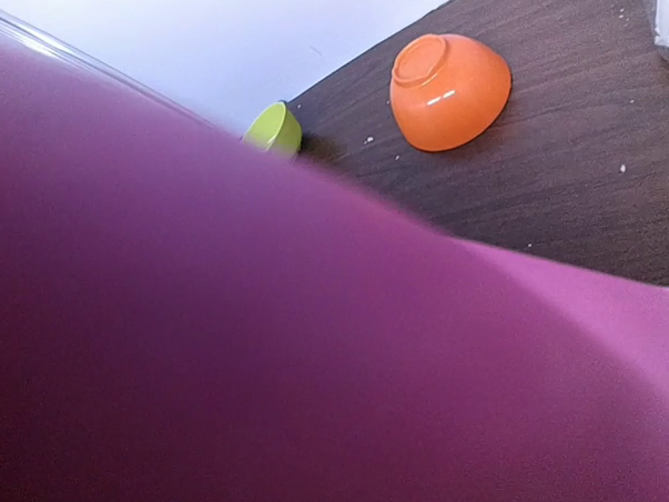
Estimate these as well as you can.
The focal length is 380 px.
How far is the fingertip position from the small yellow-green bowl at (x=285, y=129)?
Around 41.0 cm.

